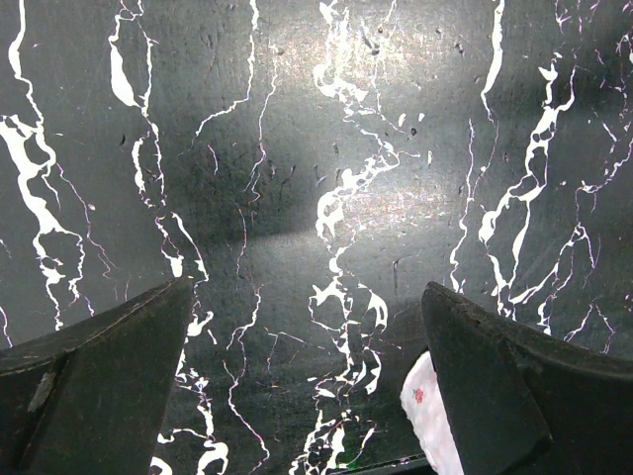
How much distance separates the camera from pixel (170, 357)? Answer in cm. Approx. 12.9 cm
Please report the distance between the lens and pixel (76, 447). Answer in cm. Approx. 7.9 cm
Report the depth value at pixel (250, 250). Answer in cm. Approx. 22.4 cm
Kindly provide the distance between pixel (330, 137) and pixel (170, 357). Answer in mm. Approx. 140 mm
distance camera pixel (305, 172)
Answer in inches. Approx. 8.5 in
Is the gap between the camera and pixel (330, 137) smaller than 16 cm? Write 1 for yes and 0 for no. 0
